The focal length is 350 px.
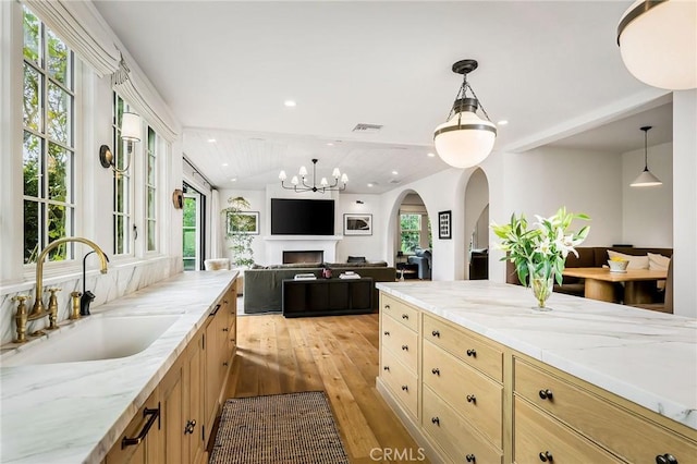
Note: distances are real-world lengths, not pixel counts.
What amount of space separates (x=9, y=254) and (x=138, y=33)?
1.65m

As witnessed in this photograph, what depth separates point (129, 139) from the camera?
7.39 feet

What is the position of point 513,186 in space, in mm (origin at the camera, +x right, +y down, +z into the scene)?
(2534, -694, 5414)

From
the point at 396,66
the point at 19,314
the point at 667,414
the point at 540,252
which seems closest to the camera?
the point at 667,414

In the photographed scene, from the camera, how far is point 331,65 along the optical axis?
2.71m

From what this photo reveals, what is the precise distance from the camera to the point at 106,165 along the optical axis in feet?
7.13

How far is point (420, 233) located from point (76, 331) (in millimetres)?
10981

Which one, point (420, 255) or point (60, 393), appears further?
point (420, 255)

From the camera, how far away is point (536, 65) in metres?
2.73

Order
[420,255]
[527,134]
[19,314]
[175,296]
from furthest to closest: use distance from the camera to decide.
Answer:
[420,255] → [527,134] → [175,296] → [19,314]

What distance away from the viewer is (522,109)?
147 inches

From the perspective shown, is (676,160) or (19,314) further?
(676,160)

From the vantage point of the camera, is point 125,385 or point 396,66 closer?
point 125,385

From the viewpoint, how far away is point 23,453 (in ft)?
2.01

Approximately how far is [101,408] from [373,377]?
2640 mm

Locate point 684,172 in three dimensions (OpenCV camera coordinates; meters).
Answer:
(2.79, -0.49, 2.93)

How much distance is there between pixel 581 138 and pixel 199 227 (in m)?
7.66

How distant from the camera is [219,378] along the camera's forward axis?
2.57 meters

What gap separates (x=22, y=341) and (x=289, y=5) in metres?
1.99

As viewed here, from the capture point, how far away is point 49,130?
67.6 inches

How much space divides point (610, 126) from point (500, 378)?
15.2ft

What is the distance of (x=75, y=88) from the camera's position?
1979 millimetres

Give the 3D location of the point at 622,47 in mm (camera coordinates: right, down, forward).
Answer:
(1006, -678, 1294)
